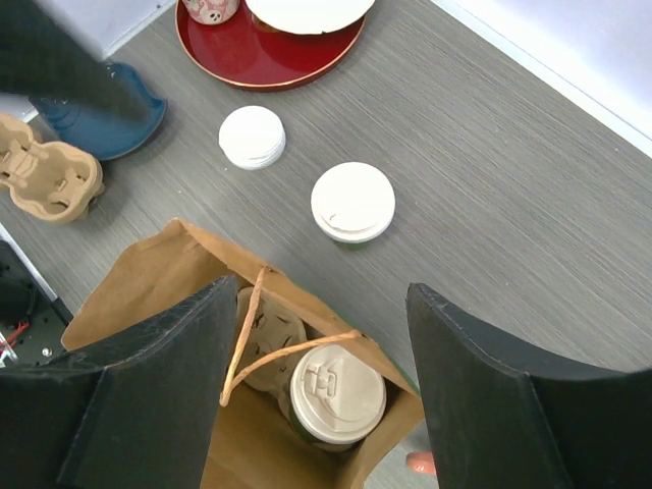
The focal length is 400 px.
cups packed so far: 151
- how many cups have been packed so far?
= 151 cups
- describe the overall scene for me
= The gripper is over a grey wood-grain surface, with an open brown paper bag between its dark fingers. A white-lidded cup and a tan molded holder are inside the bag. More white-lidded items, a red tray and a blue item are out on the surface.
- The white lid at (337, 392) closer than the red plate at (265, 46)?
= yep
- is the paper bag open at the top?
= Yes, it's open.
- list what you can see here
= A brown paper bag, white-lidded cups, tan molded cup holders, a red tray with a white dish on it, and a blue item.
